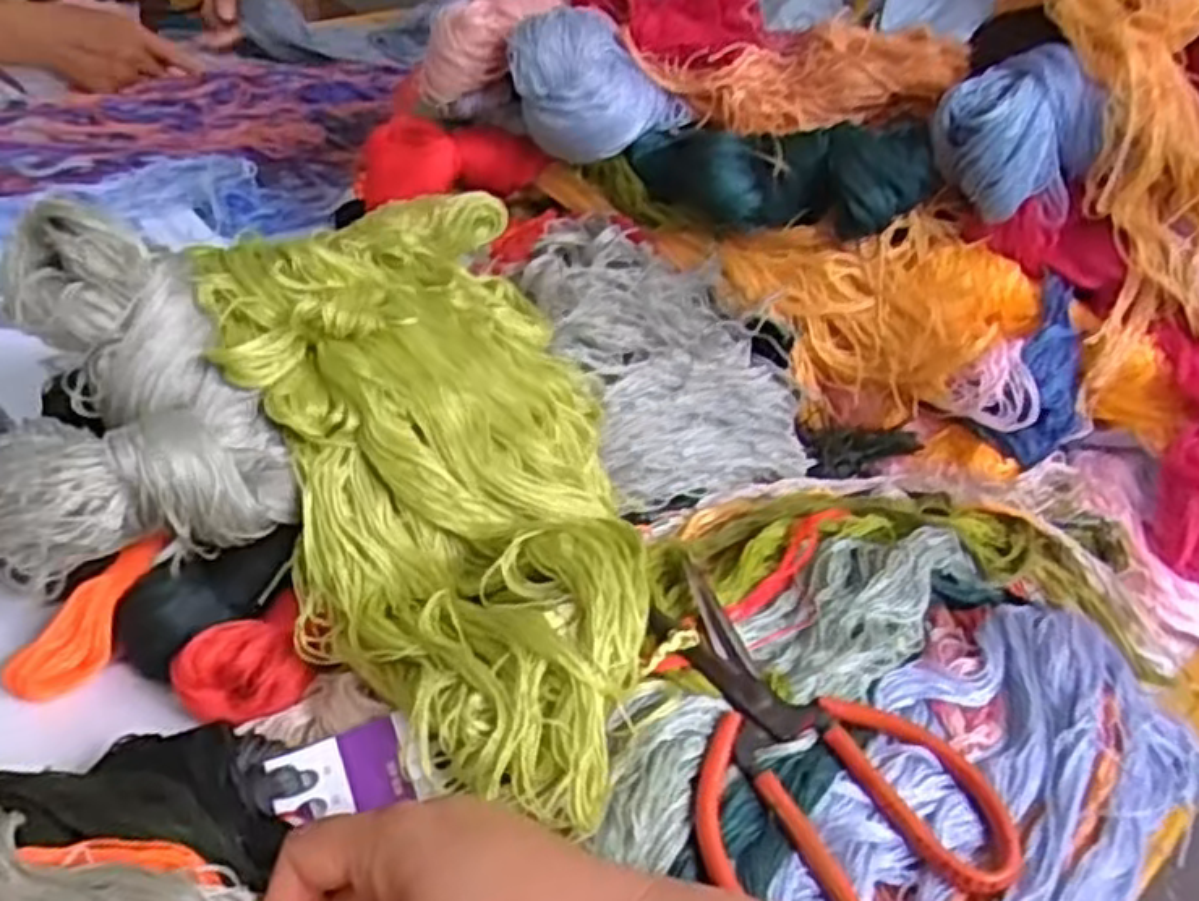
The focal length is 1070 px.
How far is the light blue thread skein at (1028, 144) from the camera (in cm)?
66.7
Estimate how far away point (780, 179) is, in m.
0.672
